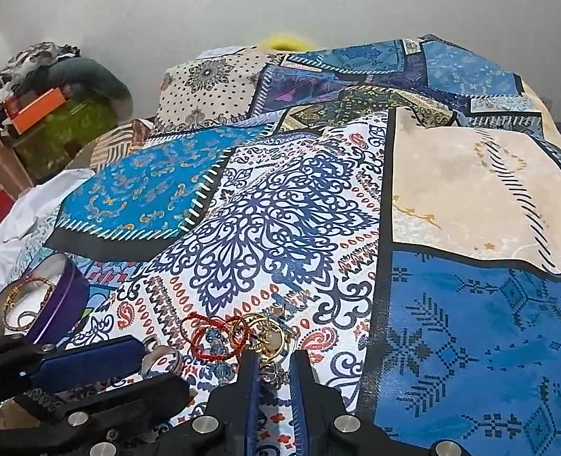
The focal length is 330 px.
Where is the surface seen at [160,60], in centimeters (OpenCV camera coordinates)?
(-58.8, -87.5, 143.5)

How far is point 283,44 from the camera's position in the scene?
1314 millimetres

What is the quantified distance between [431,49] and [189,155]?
0.596 m

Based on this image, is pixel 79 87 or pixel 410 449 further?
pixel 79 87

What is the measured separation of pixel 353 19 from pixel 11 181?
1.873 meters

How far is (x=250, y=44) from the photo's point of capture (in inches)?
52.65

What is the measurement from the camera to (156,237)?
0.274 metres

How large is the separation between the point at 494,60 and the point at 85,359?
5.425 ft

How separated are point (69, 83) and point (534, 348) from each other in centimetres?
181.2

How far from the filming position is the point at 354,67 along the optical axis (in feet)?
2.141

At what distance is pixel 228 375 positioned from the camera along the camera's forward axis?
121 mm

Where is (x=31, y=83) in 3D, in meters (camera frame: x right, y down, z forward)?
(-1.187, -0.774, 1.148)

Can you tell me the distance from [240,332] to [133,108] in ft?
6.112

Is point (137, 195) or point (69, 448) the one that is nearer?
point (69, 448)

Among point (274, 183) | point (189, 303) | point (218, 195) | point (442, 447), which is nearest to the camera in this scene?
point (442, 447)

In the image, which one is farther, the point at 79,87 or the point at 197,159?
the point at 79,87

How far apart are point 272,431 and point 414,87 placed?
60.3 cm

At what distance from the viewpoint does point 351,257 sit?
0.153 m

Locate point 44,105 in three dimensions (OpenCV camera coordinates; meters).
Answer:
(-1.083, -0.631, 1.173)

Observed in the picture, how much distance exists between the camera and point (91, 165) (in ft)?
3.320

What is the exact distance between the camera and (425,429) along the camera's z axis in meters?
0.082

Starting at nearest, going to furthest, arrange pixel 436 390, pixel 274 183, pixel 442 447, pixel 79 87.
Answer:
pixel 442 447
pixel 436 390
pixel 274 183
pixel 79 87

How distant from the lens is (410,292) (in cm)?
13.3
